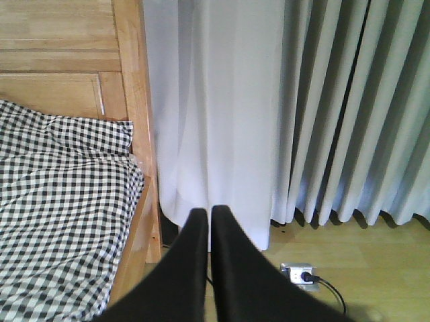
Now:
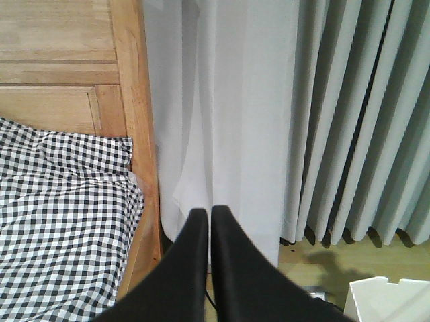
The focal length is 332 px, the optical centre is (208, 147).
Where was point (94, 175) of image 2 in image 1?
[98, 155]
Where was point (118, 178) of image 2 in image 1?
[120, 158]
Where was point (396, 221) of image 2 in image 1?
[379, 202]
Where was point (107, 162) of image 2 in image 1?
[110, 143]
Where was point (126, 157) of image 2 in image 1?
[127, 139]
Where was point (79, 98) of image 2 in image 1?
[84, 85]
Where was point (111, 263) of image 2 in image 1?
[116, 228]
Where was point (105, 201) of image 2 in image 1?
[109, 176]
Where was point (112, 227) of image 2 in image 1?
[116, 198]
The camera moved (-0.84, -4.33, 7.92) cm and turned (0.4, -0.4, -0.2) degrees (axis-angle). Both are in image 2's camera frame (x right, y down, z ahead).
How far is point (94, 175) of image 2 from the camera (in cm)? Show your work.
Match in image 1: (98, 155)
Lens distortion: small
Corrected for the turn = (98, 155) rotated by (-0.4, 0.4, 0.2) degrees = (101, 157)
Shift in y = 157 − 175 = -18 px
Pixels from centre = 157 − 147 = 10 px
Depth = (focal length × move down − pixels from centre × move ahead) / shift = (332 × (-4.33) − 10 × 7.92) / (-18) = (-1437.56 − 79.2) / (-18) = -1516.76 / (-18) = 84.3 cm
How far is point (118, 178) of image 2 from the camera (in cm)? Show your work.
Match in image 1: (120, 158)
Lens distortion: small
Corrected for the turn = (120, 158) rotated by (-0.4, 0.4, 0.2) degrees = (122, 160)
Shift in y = 160 − 178 = -18 px
Pixels from centre = 160 − 147 = 13 px
Depth = (focal length × move down − pixels from centre × move ahead) / shift = (332 × (-4.33) − 13 × 7.92) / (-18) = (-1437.56 − 102.96) / (-18) = -1540.52 / (-18) = 85.6 cm
